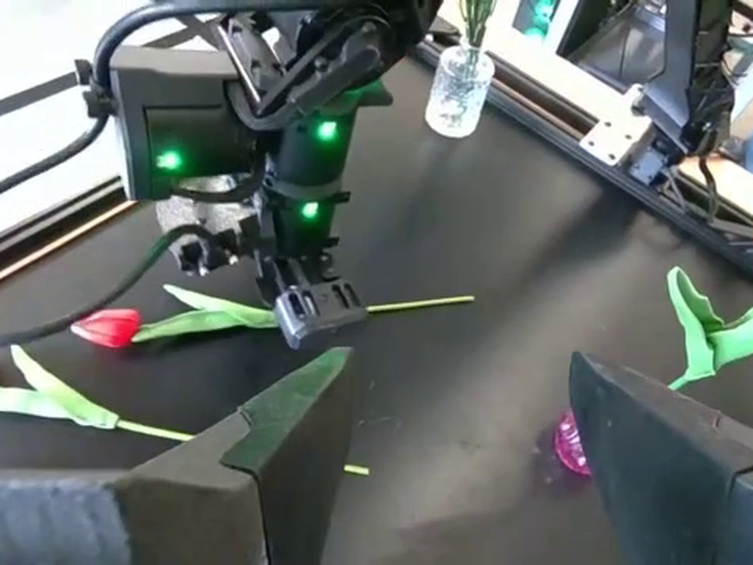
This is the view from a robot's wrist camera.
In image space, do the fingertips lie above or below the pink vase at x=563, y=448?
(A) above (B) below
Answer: (A) above
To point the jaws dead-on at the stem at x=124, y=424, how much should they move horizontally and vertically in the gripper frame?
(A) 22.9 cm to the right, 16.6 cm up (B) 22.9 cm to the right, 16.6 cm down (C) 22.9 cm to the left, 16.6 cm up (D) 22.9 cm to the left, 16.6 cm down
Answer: (D) 22.9 cm to the left, 16.6 cm down
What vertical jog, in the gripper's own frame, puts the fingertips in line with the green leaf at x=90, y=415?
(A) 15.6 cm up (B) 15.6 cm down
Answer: (B) 15.6 cm down
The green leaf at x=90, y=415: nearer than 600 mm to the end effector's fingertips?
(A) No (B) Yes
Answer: (B) Yes
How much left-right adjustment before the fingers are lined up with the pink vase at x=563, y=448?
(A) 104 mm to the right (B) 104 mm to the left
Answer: (A) 104 mm to the right
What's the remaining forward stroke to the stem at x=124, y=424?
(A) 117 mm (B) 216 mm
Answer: (B) 216 mm
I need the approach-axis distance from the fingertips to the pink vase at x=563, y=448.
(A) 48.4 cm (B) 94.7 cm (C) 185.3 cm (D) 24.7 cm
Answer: (D) 24.7 cm
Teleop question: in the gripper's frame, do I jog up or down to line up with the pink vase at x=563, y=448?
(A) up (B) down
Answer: (B) down
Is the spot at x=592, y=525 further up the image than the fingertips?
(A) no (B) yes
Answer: (A) no
